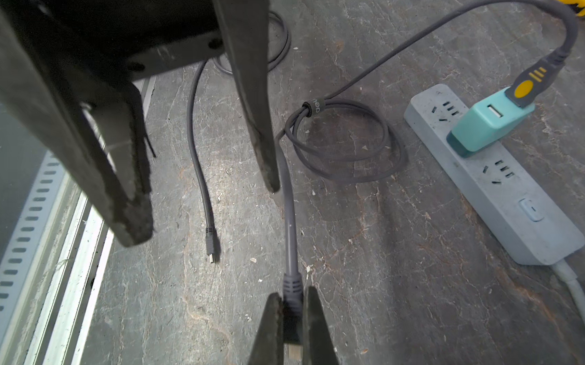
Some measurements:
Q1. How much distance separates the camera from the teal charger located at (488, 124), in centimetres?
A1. 18.0

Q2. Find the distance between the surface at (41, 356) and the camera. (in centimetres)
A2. 21.6

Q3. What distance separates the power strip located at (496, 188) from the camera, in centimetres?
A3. 20.7

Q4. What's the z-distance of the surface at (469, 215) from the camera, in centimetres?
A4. 22.8

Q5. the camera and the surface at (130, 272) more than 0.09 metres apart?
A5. Yes.

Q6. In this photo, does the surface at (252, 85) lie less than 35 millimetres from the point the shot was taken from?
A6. No.

